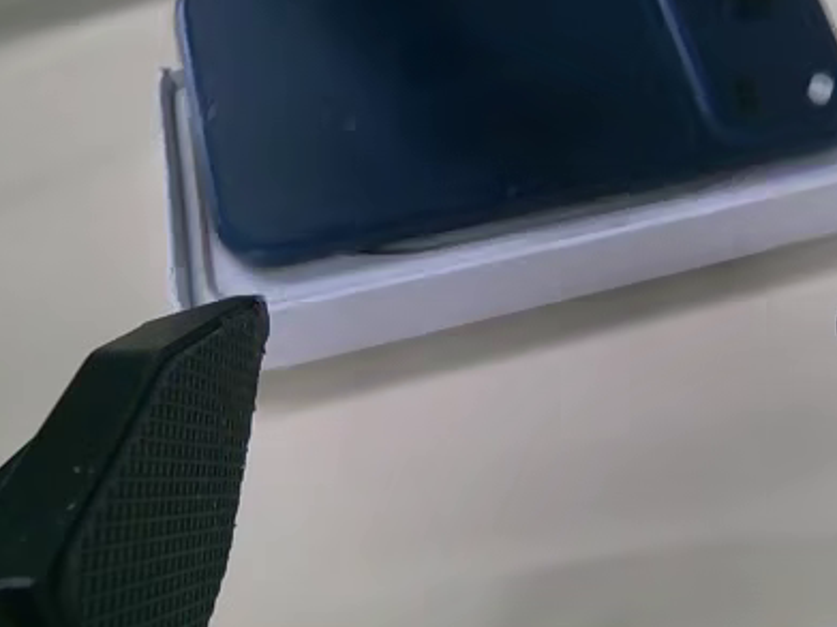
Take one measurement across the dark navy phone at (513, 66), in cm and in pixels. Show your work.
Real span ≈ 15.9 cm
Opposite edges: (203, 129), (820, 4)
Span in the image = √((820 − 203)² + (129 − 4)²) = 630 px
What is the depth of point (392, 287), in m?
0.186
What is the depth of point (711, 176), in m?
0.204
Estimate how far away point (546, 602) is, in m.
0.156
